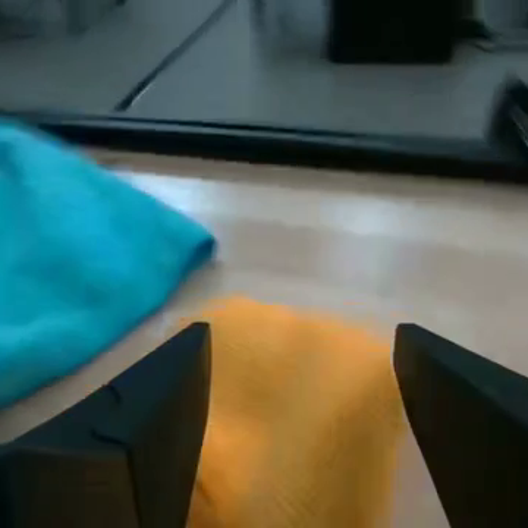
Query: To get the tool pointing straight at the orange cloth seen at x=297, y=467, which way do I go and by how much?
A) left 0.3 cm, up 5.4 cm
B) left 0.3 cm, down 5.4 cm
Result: B) left 0.3 cm, down 5.4 cm
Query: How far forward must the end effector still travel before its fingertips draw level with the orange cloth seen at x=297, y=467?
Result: 1.8 cm
